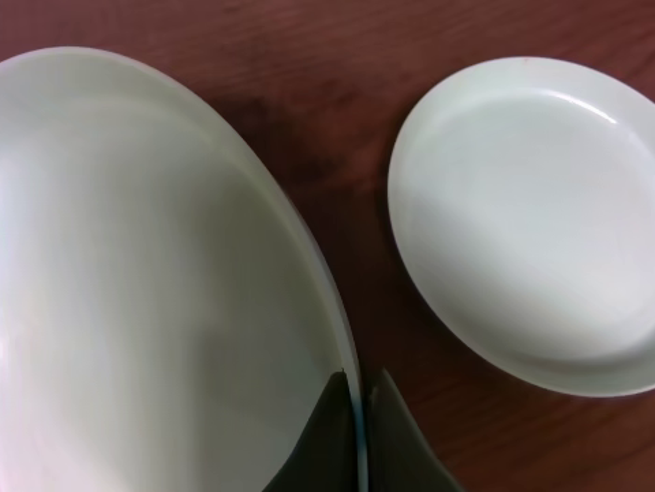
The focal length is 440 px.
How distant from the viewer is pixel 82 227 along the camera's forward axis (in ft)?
0.47

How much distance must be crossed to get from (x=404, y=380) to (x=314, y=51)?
0.20 meters

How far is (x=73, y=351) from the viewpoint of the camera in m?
0.15

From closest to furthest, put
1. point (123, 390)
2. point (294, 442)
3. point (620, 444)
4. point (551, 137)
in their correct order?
point (294, 442), point (123, 390), point (620, 444), point (551, 137)

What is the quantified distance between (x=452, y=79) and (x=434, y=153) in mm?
45

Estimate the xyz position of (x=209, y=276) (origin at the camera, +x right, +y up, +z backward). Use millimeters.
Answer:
(-34, -9, -129)

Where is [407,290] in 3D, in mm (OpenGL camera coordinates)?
(40, -22, -221)

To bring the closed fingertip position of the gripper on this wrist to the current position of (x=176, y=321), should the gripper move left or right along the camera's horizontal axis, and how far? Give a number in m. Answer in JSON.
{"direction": "left", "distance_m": 0.049}

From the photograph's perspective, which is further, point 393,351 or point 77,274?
point 393,351

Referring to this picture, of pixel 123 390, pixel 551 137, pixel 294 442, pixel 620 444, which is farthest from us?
pixel 551 137

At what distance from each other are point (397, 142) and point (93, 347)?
0.555 feet

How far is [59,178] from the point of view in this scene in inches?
5.61

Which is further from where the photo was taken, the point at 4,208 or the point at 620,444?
the point at 620,444

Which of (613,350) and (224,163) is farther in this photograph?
(613,350)

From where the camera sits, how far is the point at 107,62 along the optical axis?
0.421 ft

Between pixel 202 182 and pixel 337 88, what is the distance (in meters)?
0.16

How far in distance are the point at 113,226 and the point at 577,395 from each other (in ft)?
0.70

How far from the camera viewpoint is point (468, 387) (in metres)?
0.21

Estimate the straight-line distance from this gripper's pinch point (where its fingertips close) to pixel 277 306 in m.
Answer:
0.04

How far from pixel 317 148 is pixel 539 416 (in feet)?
0.58

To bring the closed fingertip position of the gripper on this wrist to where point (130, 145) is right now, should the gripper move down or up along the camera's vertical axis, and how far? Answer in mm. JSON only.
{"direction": "up", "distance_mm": 65}

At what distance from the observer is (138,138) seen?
13.4 cm

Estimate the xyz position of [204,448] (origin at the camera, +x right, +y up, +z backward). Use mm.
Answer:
(-36, -60, -132)

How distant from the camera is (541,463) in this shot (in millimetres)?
196

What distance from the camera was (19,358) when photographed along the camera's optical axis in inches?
5.96

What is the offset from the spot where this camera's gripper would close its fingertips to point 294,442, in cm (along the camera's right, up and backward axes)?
(-1.3, -1.7, -2.3)

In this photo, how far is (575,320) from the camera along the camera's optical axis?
8.58 inches
